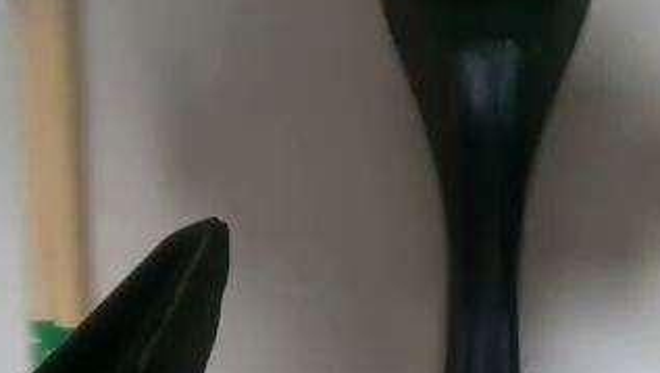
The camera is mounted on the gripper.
Prompt: camera to the black spoon at pixel (484, 192) distance pls
Answer in centimeters. Digits only.
Response: 14.4

Prompt: What's the z-distance of the surface at (509, 146) from the camera in centimeters? Digits only.
Response: 14.3

Prompt: depth from camera for the surface at (419, 38)
Answer in centimeters. Digits only.
Response: 14.5

Prompt: How far off is the surface at (552, 51) from the black spoon at pixel (484, 192) in centimeters? Digits only.
Response: 3.3

